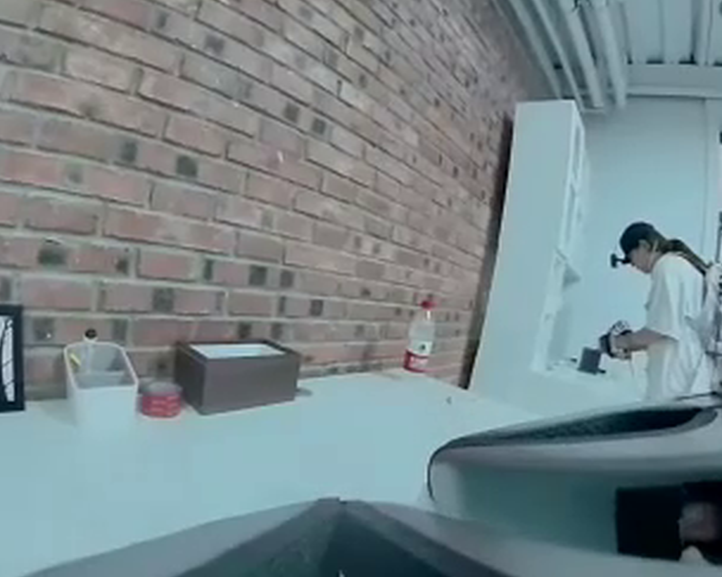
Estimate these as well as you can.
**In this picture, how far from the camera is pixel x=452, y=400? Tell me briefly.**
Pixel x=452, y=400 is at a depth of 33.6 in.

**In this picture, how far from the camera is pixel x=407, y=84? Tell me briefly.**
Pixel x=407, y=84 is at a depth of 38.8 in.

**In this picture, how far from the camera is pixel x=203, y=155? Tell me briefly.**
Pixel x=203, y=155 is at a depth of 23.1 in.

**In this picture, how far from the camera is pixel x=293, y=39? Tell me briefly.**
Pixel x=293, y=39 is at a depth of 26.9 in.

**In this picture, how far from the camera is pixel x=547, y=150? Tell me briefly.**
Pixel x=547, y=150 is at a depth of 54.1 in.

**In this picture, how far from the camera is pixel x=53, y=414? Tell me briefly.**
Pixel x=53, y=414 is at a depth of 15.3 in.

